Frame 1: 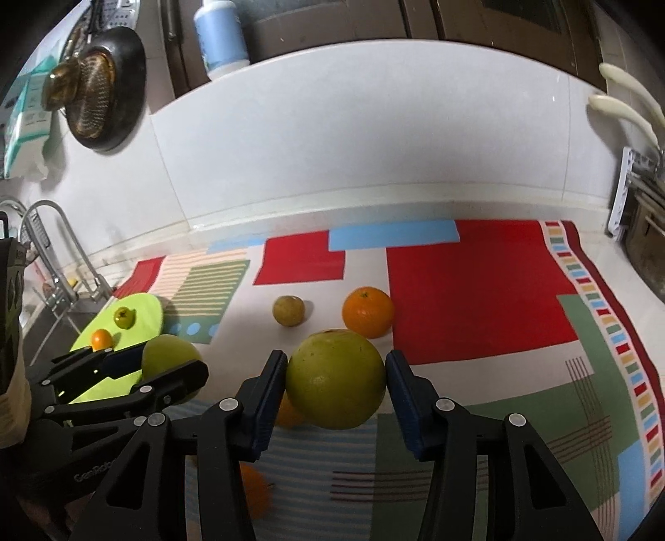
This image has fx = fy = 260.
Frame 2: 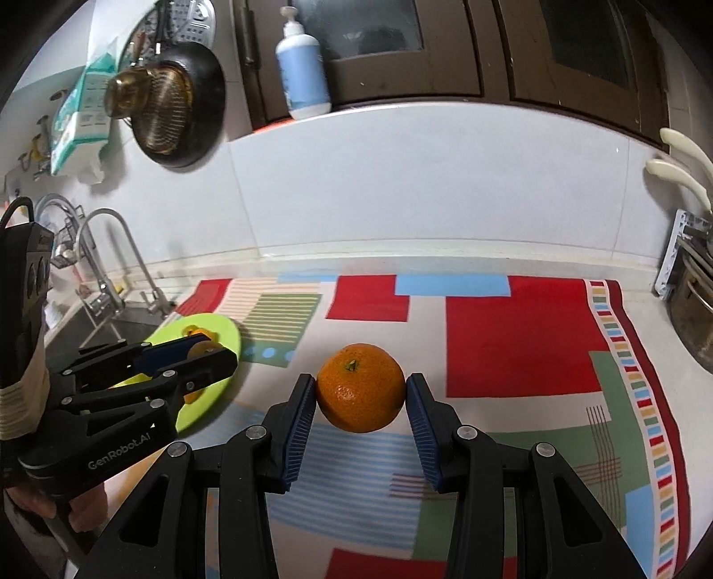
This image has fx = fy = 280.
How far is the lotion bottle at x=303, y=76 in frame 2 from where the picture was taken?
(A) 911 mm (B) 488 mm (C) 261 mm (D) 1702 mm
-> C
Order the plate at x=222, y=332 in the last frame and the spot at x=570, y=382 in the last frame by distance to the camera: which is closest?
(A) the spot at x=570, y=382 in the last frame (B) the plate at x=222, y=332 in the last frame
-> A
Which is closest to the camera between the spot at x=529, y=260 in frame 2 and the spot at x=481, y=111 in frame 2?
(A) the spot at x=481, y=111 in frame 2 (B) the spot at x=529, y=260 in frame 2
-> A
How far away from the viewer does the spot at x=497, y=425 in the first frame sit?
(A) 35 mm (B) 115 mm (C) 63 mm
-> C
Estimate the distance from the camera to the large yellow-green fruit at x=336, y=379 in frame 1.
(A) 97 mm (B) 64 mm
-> A
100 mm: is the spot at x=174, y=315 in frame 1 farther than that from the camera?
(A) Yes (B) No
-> A
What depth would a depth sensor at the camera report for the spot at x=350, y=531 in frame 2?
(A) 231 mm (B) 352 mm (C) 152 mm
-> C
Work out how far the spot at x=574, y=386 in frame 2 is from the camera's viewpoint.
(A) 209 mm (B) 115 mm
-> A
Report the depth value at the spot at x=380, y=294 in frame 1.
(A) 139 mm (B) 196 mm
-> B
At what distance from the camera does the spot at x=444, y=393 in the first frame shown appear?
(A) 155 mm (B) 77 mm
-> A
